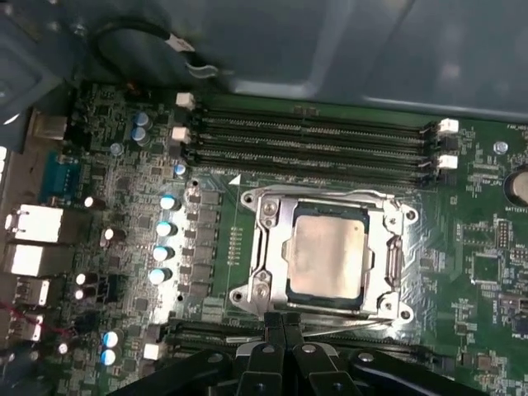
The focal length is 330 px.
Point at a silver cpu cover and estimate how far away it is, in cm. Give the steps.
Pixel: (327, 257)
Edges: (252, 249), (402, 257)
Span in the image = sqrt((402 - 252)^2 + (257 - 249)^2) = 150 px
True span ≈ 8.3 cm
Distance from the camera = focal length * true span / span in the image = 330 * 8.3 / 150 = 18.3 cm
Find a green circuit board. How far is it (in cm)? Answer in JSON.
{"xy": [466, 252], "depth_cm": 18.6}
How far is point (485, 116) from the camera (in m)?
0.194
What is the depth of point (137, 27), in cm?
14.3
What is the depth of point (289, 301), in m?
0.179
